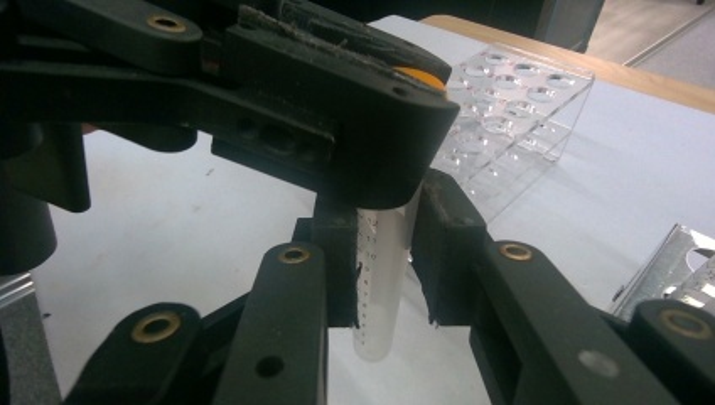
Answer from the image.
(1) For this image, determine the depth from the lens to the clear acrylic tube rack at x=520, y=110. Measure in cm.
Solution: 21.7cm
